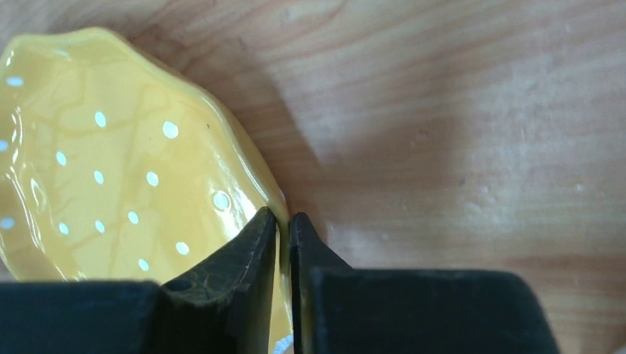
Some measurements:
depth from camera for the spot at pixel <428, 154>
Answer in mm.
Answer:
Approx. 131 mm.
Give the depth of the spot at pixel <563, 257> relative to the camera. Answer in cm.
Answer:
Approx. 12.8 cm.
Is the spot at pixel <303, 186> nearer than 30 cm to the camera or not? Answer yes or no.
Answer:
Yes.
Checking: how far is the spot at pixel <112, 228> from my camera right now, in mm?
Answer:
Approx. 191 mm.
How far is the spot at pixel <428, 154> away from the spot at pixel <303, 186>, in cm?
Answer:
Approx. 5.1 cm.
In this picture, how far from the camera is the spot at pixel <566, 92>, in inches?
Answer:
Approx. 4.4 in.
